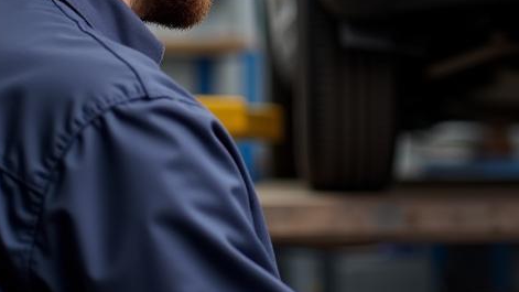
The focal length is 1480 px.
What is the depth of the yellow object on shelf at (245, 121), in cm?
344.1
